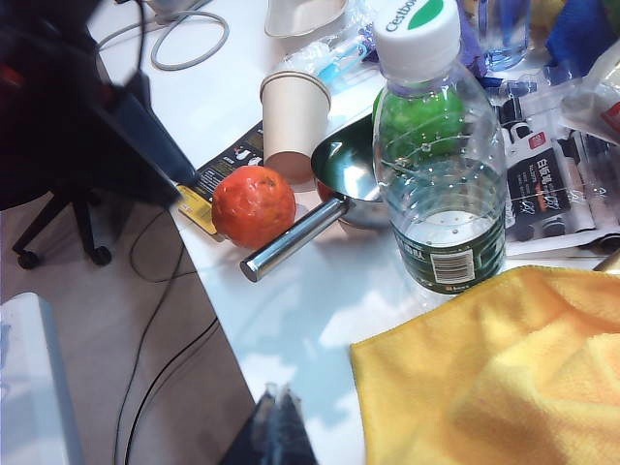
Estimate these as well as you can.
Let me know the depth of the spot at pixel column 326, row 153.
Answer:
approx. 407 millimeters
the spot at pixel column 223, row 246 or the spot at pixel column 154, row 249 nearer to camera
Answer:
the spot at pixel column 223, row 246
Distance of the spot at pixel column 578, row 220 from the lens?
Answer:
approx. 323 millimeters
depth of the spot at pixel column 318, row 66
Answer:
approx. 519 millimeters
Work out whether the spot at pixel column 414, row 18 or the spot at pixel column 273, row 257 is the more distant one.
Answer:
the spot at pixel column 273, row 257
